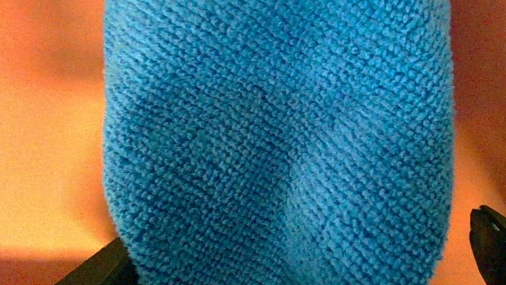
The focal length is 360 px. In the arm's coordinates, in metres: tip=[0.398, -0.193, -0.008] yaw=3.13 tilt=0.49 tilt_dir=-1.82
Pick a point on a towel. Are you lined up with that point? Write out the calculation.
Towel: at (277, 131)
Spot straight below the gripper: (314, 215)
Error right in the image ≈ -0.012 m
Error up in the image ≈ 0.024 m
Image right, in the arm's axes = (cos(yaw), sin(yaw)) = (cos(3.13), sin(3.13)) = (-1.000, 0.012)
Image up, in the arm's axes = (-sin(yaw), cos(yaw)) = (-0.012, -1.000)
Move = error right · image right + error up · image up = -0.012 · (-1.000, 0.012) + 0.024 · (-0.012, -1.000) = (0.012, -0.024) m
New position = tip + move = (0.398, -0.193) + (0.012, -0.024) = (0.410, -0.217) m
Length of the move = √(0.012² + (-0.024)²) = 0.027 m
Lined up (within 0.02 m)? 0.027 ≥ 0.02, so no
